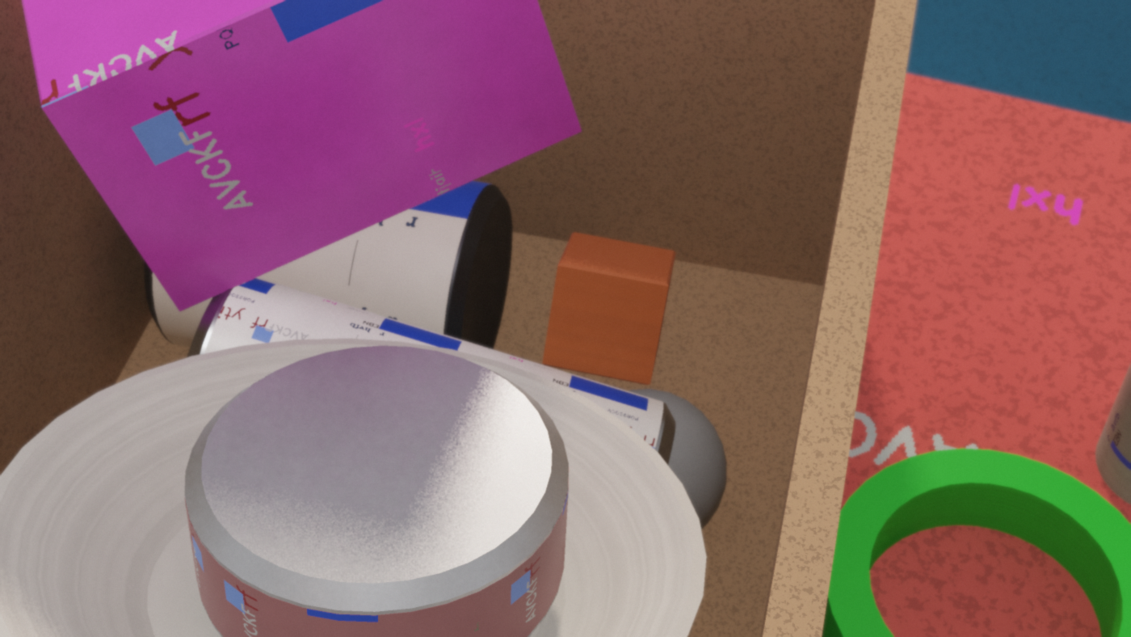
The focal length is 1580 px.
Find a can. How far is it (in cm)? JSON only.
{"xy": [379, 501], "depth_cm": 33.8}
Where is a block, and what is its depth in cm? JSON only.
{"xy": [608, 308], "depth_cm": 44.4}
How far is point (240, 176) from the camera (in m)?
0.413
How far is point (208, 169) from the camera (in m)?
0.408
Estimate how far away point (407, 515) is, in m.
0.335
